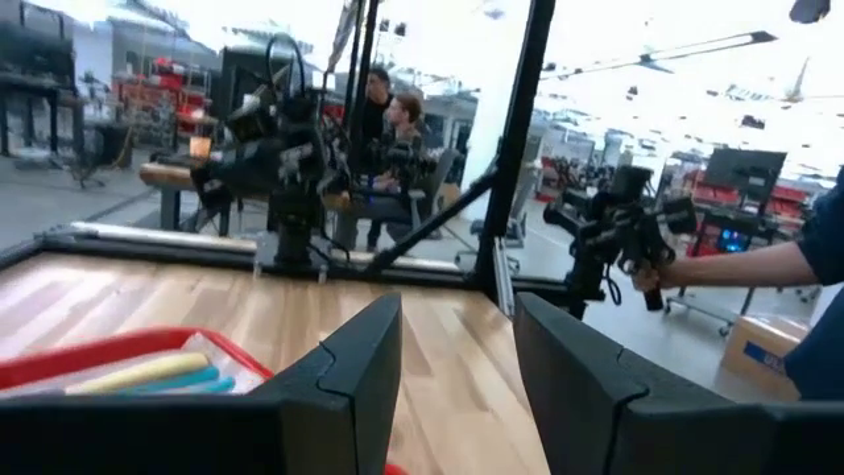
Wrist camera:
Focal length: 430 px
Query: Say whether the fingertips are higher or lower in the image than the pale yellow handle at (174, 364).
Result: Higher
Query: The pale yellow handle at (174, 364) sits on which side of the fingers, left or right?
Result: Left
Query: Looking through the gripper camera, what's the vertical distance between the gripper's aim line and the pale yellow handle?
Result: Down 19.5 cm
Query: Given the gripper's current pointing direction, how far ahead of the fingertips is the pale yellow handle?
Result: 24.6 cm
